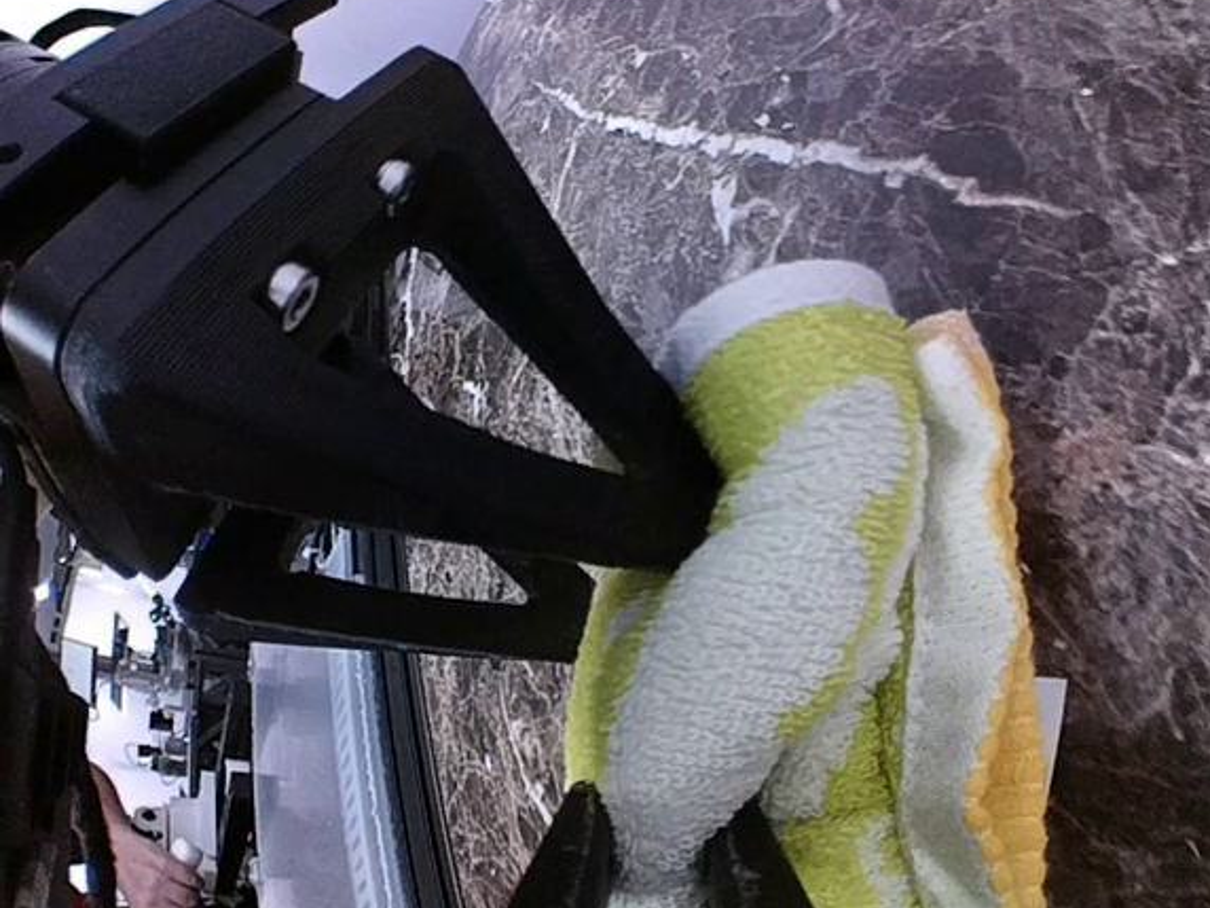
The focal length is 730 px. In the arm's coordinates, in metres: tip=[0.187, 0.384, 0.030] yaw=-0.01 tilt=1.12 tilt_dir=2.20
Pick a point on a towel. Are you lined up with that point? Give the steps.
Towel: at (830, 665)
Where the gripper would land if lowered straight down: (790, 792)
Gap right in the image ~ 0.034 m
Gap up in the image ~ 0.019 m
Image right, in the arm's axes = (cos(yaw), sin(yaw)) = (cos(-0.01), sin(-0.01)) = (1.000, -0.010)
Image up, in the arm's axes = (-sin(yaw), cos(yaw)) = (0.010, 1.000)
Move = gap right * image right + gap up * image up = 0.034 * (1.000, -0.010) + 0.019 * (0.010, 1.000) = (0.034, 0.019) m
Goal = tip + move = (0.187, 0.384) + (0.034, 0.019) = (0.221, 0.403) m
Length of the move = sqrt(0.034**2 + 0.019**2) = 0.039 m
Lined up (within 0.02 m)? 0.039 >= 0.02, so no
